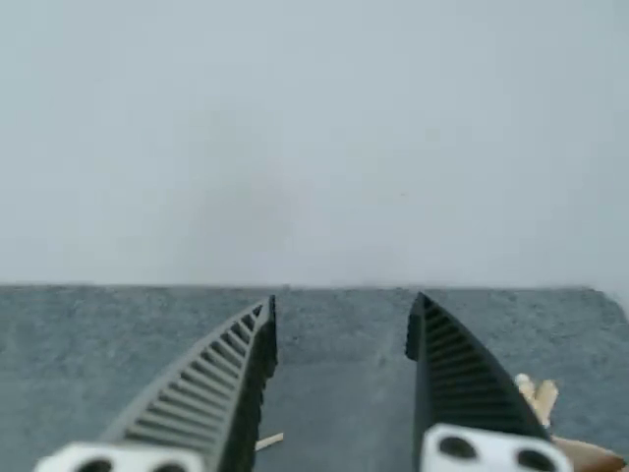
Which one is farther, camera-wise: point 384,258 or point 209,434?
point 384,258
What's the z-distance of point 388,36 from the camera? Report lengths in cm.
approx. 28.8 centimeters
How far away does point 29,250 sit from the point where this was shot? Report lengths in cm.
approx. 36.2 centimeters
nearer the camera? point 371,379 or point 609,45
point 609,45
How far apart, point to point, are point 371,379 and point 388,36? Report lengths in cm.
approx. 29.0 centimeters
the depth at point 403,394? Report lengths in cm.
approx. 41.6 centimeters
Report the point-to-point distance between point 403,394 and point 384,258. Report lengths in cm.
approx. 13.1 centimeters
